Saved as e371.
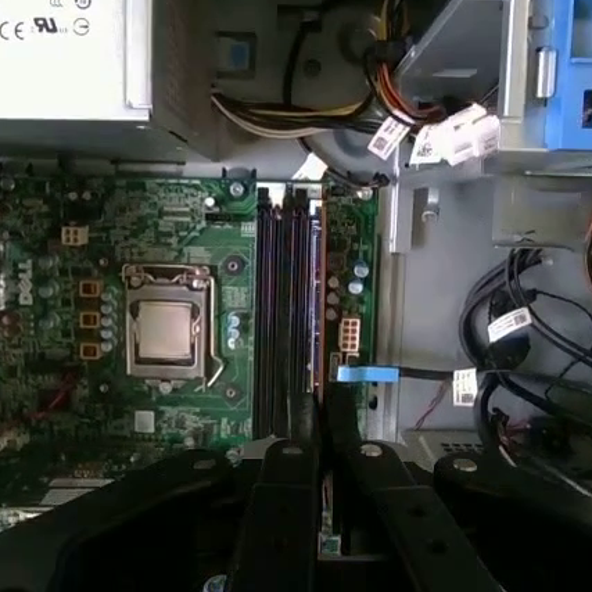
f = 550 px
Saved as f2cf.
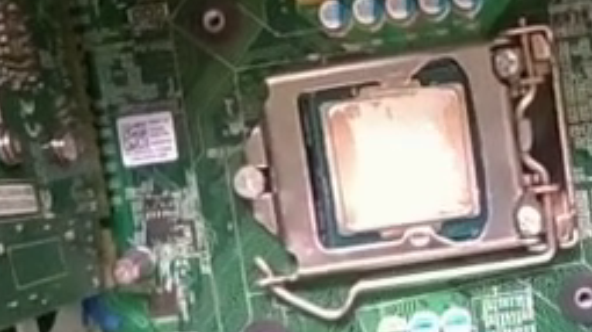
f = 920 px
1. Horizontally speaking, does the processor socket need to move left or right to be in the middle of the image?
Left
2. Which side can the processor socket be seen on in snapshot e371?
Left
